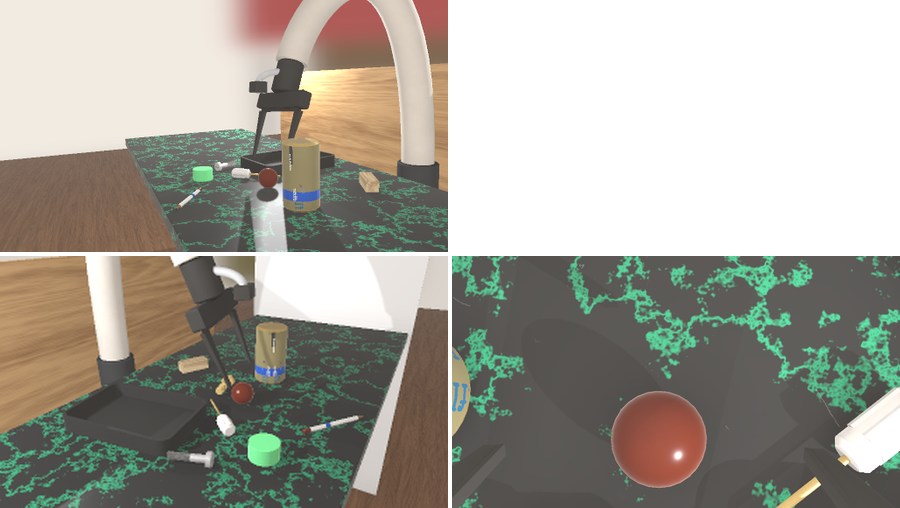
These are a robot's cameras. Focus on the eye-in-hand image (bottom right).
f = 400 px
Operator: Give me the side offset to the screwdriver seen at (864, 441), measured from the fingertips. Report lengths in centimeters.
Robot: 9 centimeters right.
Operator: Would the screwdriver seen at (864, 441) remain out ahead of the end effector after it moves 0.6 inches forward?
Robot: Yes.
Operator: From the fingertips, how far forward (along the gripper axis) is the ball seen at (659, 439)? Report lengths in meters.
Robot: Approx. 0.02 meters.
